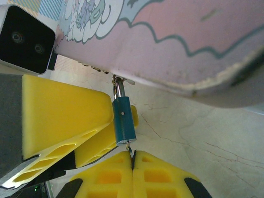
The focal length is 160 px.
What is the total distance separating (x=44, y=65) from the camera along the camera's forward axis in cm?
14.6

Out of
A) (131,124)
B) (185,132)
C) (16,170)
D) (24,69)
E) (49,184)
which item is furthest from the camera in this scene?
(49,184)

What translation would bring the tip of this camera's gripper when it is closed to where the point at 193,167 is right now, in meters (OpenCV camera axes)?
(0.038, 0.007, 0.008)

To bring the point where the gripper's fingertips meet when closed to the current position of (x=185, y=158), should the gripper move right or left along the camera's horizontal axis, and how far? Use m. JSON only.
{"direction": "right", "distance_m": 0.035}

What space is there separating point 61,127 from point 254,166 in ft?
0.295

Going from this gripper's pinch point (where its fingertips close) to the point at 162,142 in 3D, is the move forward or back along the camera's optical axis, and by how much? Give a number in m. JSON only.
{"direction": "forward", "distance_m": 0.031}

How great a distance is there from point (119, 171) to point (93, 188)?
0.015 m

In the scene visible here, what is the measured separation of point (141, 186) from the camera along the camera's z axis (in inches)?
2.30

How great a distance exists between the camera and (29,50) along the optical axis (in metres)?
0.132

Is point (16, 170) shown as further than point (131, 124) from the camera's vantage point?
No

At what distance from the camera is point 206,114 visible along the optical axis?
3.92 inches

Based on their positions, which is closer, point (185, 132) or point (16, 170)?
point (16, 170)

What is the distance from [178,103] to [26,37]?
12.9cm

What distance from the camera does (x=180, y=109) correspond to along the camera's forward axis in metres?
0.115

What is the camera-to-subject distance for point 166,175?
7.0 cm

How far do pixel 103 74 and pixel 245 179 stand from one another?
18.9cm

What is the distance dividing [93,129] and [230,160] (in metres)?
0.073

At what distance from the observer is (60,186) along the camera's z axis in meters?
0.288

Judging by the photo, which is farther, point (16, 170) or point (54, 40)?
point (54, 40)

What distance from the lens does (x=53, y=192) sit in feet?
1.037

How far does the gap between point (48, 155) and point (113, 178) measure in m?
0.030

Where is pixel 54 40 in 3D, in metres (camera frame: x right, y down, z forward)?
(-0.070, -0.055, 0.150)

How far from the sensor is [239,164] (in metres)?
0.081

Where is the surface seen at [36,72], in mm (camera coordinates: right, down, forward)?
(-82, -23, 140)

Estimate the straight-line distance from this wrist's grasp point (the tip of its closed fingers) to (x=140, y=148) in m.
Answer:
0.050

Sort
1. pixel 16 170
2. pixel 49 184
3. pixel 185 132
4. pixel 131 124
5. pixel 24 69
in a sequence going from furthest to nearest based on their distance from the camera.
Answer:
pixel 49 184, pixel 24 69, pixel 185 132, pixel 131 124, pixel 16 170

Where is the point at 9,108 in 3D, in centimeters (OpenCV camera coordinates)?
(-4.6, 0.3, 6.1)
